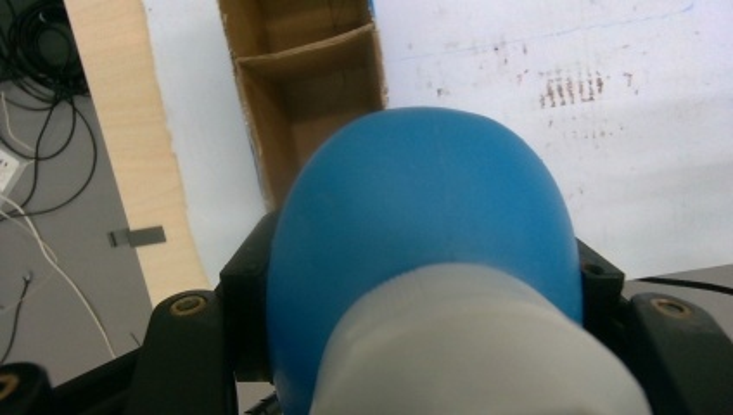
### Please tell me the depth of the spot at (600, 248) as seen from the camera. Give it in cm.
Approximately 45.6 cm.

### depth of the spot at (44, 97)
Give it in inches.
Approximately 42.0 in.

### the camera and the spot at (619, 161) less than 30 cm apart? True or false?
False.

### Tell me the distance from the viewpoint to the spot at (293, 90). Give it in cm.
Approximately 41.5 cm.

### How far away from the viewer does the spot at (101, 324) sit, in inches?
Approximately 46.8 in.

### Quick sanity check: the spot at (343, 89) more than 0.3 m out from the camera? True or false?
True.

